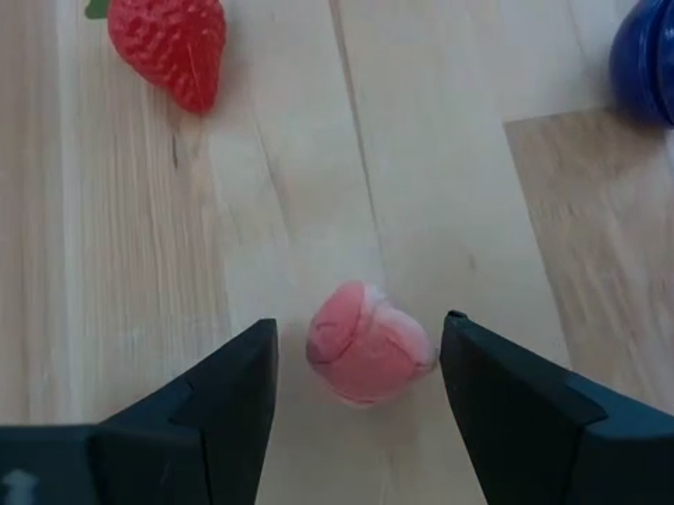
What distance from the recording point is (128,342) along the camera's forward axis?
0.12 meters

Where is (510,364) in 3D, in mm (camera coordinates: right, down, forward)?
(29, 19, 79)

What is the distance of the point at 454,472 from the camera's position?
11.1cm

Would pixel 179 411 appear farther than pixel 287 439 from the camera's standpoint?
No

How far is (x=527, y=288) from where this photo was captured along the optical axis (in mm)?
123

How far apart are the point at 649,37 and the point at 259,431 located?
13.5 centimetres

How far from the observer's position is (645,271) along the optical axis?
4.92 inches

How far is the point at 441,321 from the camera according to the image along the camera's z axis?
0.395 feet

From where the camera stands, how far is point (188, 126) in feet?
0.44

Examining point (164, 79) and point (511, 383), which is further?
point (164, 79)

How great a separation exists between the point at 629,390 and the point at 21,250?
0.17 metres

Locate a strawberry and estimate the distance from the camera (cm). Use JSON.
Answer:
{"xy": [173, 45], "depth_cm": 11.6}

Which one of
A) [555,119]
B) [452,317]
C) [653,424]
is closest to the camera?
[653,424]

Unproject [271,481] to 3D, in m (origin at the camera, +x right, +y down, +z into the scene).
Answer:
(-0.016, 0.056, 0.110)

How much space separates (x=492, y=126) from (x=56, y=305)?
0.13m

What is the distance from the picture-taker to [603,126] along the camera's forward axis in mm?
136

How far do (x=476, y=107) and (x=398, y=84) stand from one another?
2.4 centimetres

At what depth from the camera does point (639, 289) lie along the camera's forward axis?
12.4cm
